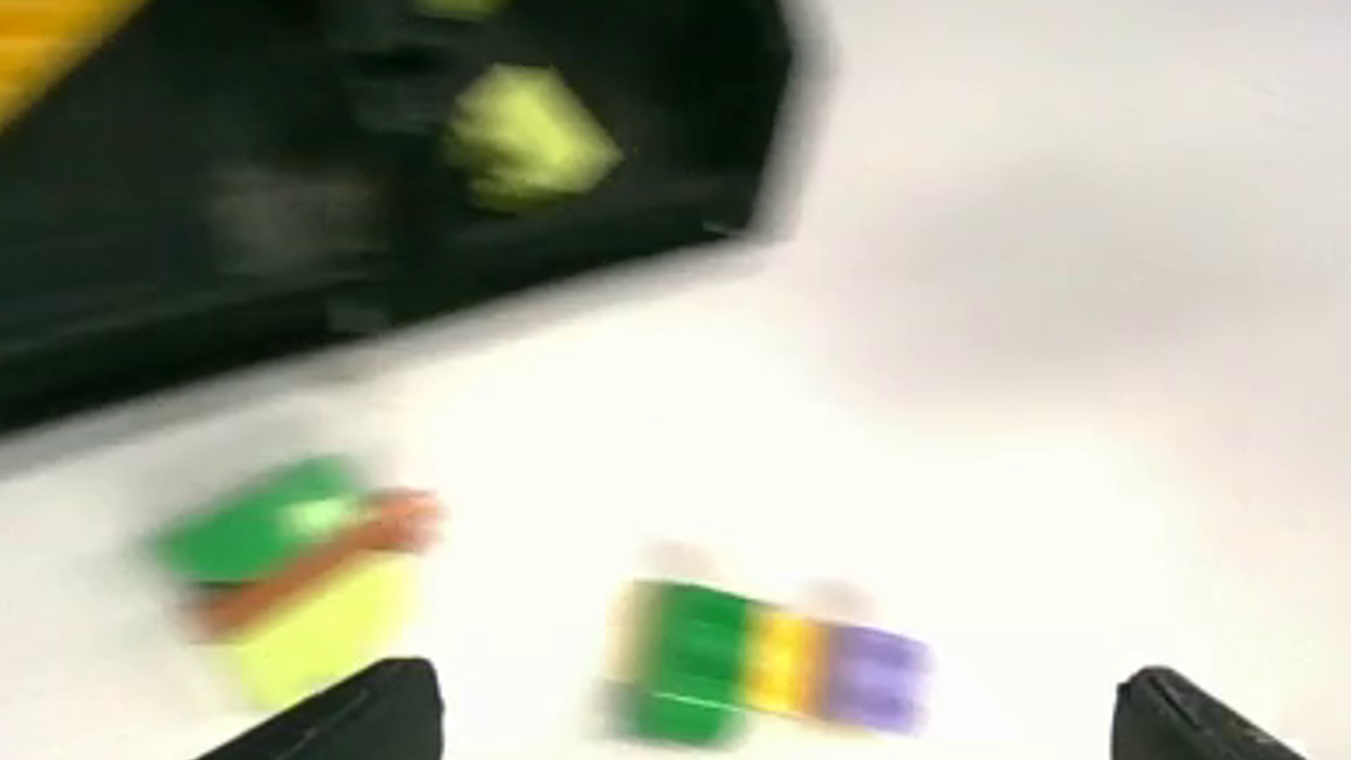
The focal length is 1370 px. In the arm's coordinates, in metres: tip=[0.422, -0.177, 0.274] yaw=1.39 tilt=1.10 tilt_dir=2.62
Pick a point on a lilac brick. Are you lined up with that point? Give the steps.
Lilac brick: at (873, 688)
Where the gripper would land, going straight down: (257, 689)
Gap right in the picture ≈ 0.182 m
Gap up in the picture ≈ 0.002 m
Picture right, in the arm's axes = (cos(yaw), sin(yaw)) = (cos(1.39), sin(1.39)) = (0.180, 0.984)
Picture up, in the arm's axes = (-sin(yaw), cos(yaw)) = (-0.984, 0.180)
Move = gap right * picture right + gap up * picture up = 0.182 * (0.180, 0.984) + 0.002 * (-0.984, 0.180) = (0.031, 0.179) m
New position = tip + move = (0.422, -0.177) + (0.031, 0.179) = (0.453, 0.002) m
Distance to move = sqrt(0.031^2 + 0.179^2) = 0.182 m
Lined up (within 0.02 m)? 0.182 >= 0.02, so no
